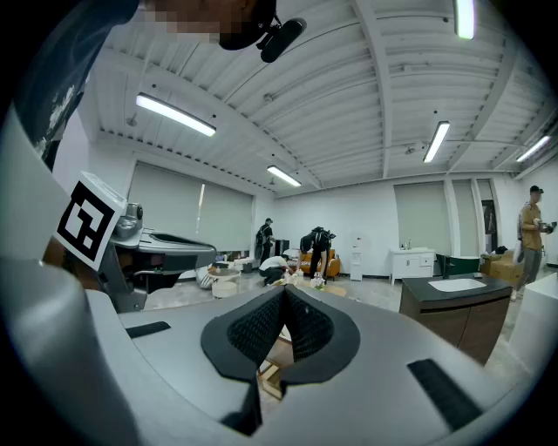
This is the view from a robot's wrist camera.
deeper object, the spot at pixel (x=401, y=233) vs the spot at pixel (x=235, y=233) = the spot at pixel (x=235, y=233)
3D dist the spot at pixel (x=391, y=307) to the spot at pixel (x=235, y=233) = 4.12 metres
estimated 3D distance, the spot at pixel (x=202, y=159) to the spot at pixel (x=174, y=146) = 0.73 metres
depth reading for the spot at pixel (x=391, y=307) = 1.50 metres
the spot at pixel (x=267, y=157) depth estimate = 2.72 metres
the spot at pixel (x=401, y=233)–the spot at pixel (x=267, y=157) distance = 3.78 metres
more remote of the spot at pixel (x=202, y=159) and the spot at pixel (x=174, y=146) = the spot at pixel (x=202, y=159)
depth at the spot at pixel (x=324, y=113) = 1.56 metres
